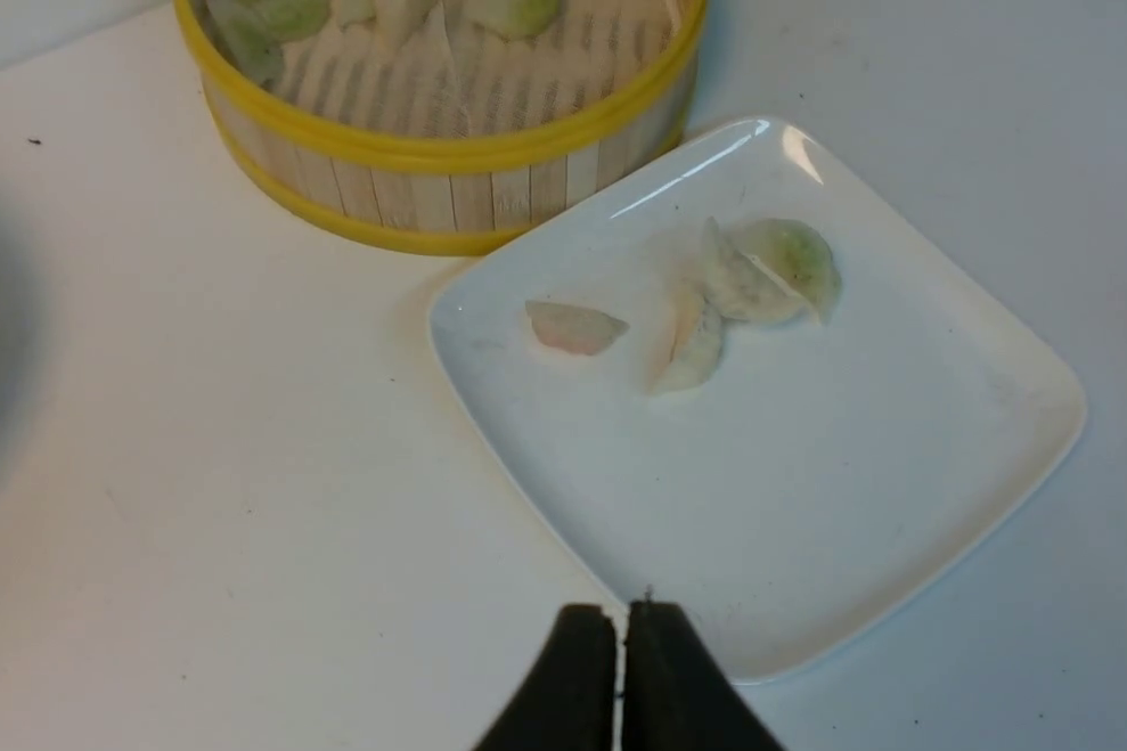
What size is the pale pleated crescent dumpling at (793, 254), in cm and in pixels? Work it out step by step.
True size ~ 5.6 cm
Edges: (757, 222), (838, 293)
Size in pixels = sqrt((838 - 757)**2 + (293 - 222)**2) = 108 px
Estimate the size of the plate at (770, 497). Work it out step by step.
True size ~ 24.2 cm
Edges: (581, 202), (934, 581)
Size in pixels = sqrt((934 - 581)**2 + (581 - 202)**2) = 518 px
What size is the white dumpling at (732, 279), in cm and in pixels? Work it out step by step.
True size ~ 5.3 cm
Edges: (701, 252), (779, 322)
Size in pixels = sqrt((779 - 701)**2 + (322 - 252)**2) = 105 px
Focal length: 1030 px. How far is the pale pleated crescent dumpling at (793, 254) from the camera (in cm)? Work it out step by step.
Depth = focal length * true size / size in pixels = 1030 * 5.6 / 108 = 53.4 cm
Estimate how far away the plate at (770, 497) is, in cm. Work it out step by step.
Depth = focal length * true size / size in pixels = 1030 * 24.2 / 518 = 48.1 cm
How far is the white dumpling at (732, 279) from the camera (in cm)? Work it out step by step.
Depth = focal length * true size / size in pixels = 1030 * 5.3 / 105 = 52.0 cm
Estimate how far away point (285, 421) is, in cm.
46.0
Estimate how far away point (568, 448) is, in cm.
46.0
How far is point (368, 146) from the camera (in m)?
0.454
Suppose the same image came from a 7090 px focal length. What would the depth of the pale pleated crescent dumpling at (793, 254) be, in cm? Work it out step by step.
Depth = focal length * true size / size in pixels = 7090 * 5.6 / 108 = 367.6 cm
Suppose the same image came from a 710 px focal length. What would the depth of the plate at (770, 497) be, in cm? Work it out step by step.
Depth = focal length * true size / size in pixels = 710 * 24.2 / 518 = 33.2 cm
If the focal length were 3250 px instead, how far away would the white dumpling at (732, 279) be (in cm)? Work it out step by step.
Depth = focal length * true size / size in pixels = 3250 * 5.3 / 105 = 164.0 cm
